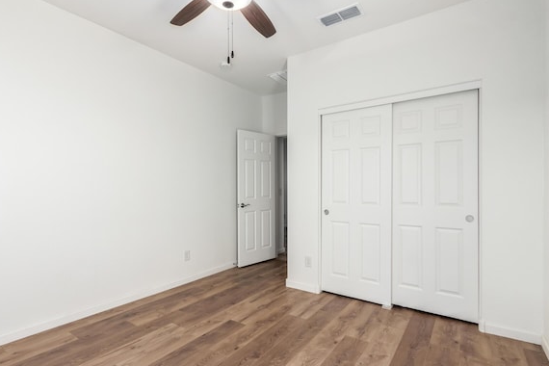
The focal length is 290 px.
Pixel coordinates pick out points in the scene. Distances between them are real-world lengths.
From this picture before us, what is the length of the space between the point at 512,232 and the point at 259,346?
218 cm

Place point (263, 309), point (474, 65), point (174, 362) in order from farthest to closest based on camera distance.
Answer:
point (263, 309)
point (474, 65)
point (174, 362)

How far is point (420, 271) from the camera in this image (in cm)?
272

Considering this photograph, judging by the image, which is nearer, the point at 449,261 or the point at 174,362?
the point at 174,362

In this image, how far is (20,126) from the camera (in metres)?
2.39

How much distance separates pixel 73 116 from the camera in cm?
271

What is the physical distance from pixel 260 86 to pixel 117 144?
2.32 m

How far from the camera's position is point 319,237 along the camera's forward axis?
331 centimetres

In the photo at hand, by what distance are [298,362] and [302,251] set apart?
150 centimetres

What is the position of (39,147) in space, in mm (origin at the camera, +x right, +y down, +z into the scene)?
(-1996, -297, 2487)

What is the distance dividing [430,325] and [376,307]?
0.51m

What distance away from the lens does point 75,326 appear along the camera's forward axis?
100 inches

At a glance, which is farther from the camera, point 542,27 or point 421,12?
point 421,12

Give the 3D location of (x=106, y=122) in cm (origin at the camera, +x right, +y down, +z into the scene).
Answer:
(-170, -61, 296)

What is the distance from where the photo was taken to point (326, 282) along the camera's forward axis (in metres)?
3.28

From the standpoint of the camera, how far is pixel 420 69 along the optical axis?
268 cm

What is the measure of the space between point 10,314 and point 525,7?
471 cm

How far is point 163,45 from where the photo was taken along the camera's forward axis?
3.29 metres

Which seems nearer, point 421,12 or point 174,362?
point 174,362

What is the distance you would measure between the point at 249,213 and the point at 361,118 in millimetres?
2266

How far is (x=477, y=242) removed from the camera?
2445 mm

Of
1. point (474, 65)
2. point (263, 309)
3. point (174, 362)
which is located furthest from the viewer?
point (263, 309)

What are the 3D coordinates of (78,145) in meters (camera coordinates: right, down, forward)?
(-1.83, -0.35, 2.74)
